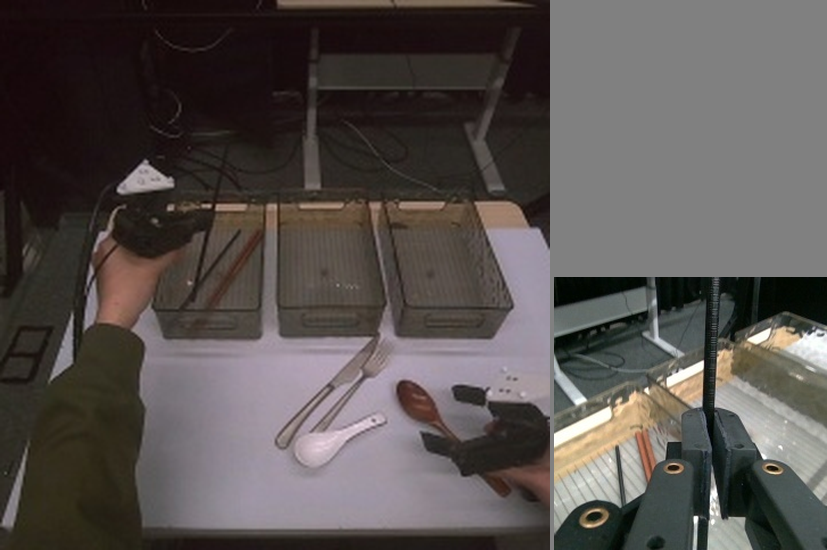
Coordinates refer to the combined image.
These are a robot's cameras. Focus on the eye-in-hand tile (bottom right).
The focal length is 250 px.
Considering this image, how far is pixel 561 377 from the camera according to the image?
1478 millimetres

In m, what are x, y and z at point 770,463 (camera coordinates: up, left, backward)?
(-0.015, -0.024, -0.073)

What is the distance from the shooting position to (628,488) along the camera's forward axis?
0.283 m

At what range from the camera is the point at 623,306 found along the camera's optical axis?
1620 mm

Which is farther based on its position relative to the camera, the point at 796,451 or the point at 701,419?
the point at 796,451

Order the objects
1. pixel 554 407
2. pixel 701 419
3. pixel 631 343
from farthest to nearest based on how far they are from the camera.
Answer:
pixel 631 343
pixel 554 407
pixel 701 419

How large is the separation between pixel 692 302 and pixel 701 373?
2.187 m

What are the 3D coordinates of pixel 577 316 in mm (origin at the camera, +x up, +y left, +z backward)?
(575, 670, -1439)

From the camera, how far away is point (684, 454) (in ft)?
0.257

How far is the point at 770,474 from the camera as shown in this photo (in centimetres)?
6.8

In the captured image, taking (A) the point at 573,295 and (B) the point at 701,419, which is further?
(A) the point at 573,295

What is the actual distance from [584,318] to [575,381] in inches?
15.01

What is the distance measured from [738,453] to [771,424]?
0.308 meters

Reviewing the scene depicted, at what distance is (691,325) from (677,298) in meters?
0.310

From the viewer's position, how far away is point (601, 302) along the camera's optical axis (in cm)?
150.5

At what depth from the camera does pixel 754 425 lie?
1.193 feet

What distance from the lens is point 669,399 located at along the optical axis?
0.972 ft
